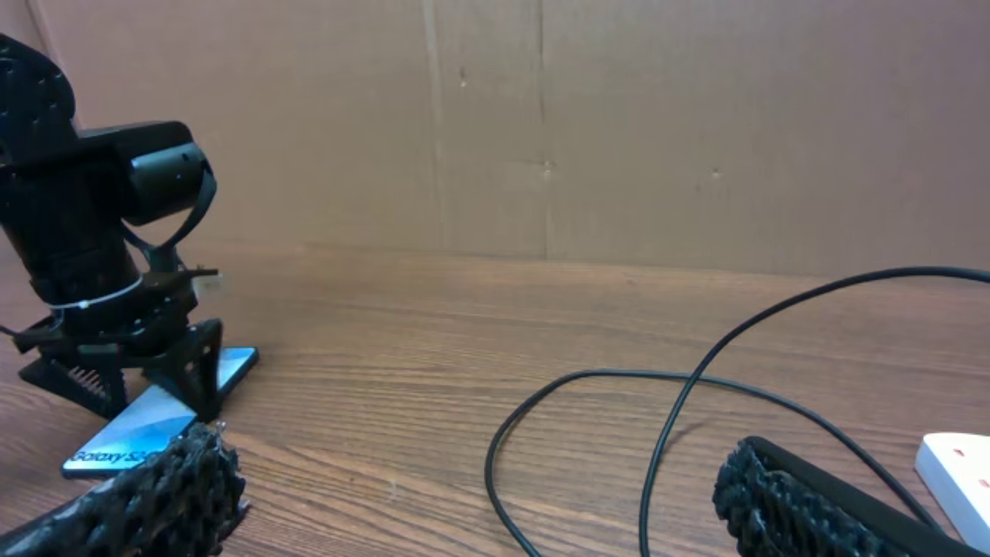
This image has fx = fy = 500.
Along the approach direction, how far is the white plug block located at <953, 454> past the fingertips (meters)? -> 0.149 meters.
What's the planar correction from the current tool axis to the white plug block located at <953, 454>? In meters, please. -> Right by 0.265 meters / down by 0.141 meters.
